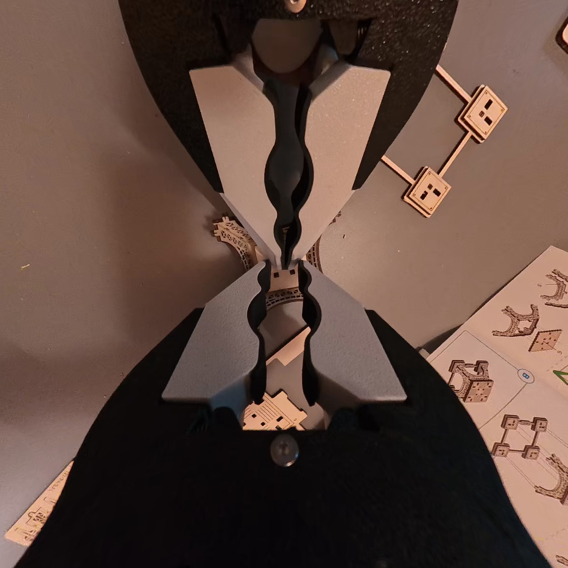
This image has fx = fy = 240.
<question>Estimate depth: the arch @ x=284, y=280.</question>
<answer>161 mm</answer>
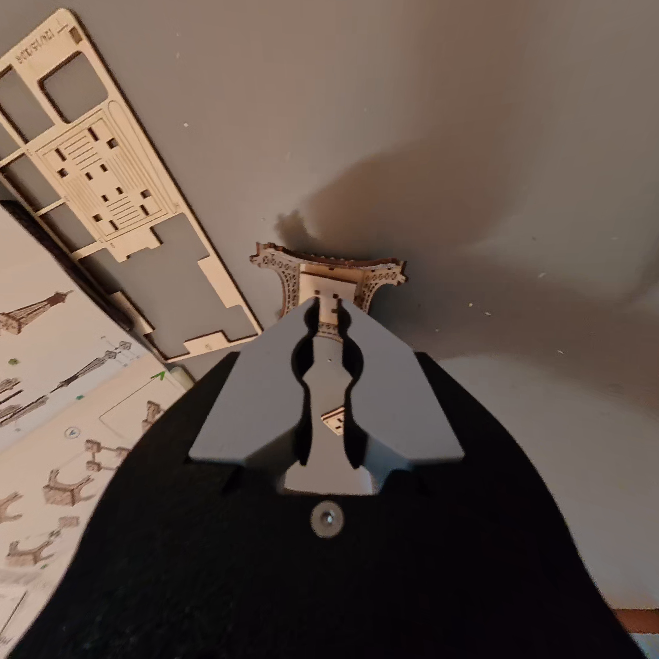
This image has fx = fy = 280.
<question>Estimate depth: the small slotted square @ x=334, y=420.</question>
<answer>229 mm</answer>
